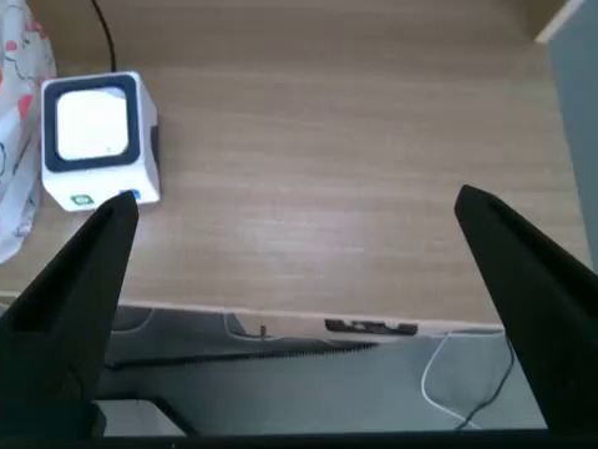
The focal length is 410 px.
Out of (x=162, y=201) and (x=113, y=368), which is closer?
(x=162, y=201)

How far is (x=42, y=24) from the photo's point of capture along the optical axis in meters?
0.441

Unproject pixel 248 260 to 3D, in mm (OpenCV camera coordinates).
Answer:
(-47, 33, 372)

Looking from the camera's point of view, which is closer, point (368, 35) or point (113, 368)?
point (368, 35)

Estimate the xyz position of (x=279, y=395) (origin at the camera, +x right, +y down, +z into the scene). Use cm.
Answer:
(-4.9, 41.3, 97.6)

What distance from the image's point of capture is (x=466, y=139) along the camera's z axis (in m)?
0.440

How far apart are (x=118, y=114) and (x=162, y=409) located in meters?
0.814

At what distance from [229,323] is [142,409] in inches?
11.18

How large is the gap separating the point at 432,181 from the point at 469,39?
0.636 ft

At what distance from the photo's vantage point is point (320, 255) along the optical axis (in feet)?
1.252

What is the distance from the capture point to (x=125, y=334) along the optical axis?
0.976 meters

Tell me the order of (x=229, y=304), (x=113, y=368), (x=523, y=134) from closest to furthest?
(x=229, y=304)
(x=523, y=134)
(x=113, y=368)

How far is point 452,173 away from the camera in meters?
0.424

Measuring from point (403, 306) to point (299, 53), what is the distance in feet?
0.967

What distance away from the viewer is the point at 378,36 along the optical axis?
476 millimetres

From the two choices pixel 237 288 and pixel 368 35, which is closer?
pixel 237 288

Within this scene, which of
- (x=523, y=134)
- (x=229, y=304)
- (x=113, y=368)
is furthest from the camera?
(x=113, y=368)

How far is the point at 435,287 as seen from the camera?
38.3 centimetres

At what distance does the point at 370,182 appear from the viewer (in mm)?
412

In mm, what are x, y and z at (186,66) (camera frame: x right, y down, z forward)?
(-125, -175, 437)

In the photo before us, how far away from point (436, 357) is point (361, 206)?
78.7 centimetres

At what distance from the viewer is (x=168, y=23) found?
455 mm

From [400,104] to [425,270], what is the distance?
0.182 meters
